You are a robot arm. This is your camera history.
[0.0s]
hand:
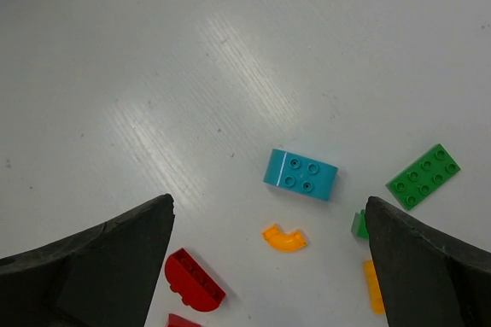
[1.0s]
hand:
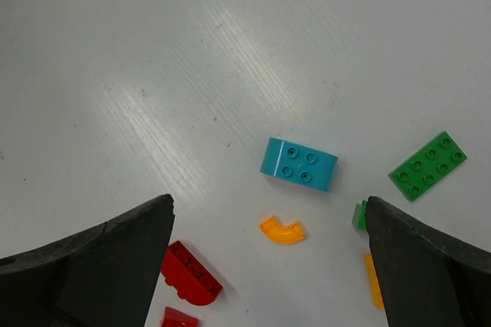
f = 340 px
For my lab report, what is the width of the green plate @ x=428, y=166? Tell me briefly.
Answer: Around 3.2 centimeters, I'd say.
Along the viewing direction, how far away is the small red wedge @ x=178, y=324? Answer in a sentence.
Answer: It's roughly 30.6 centimeters from the lens.
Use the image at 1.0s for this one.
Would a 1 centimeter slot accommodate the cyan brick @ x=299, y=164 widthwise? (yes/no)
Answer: No.
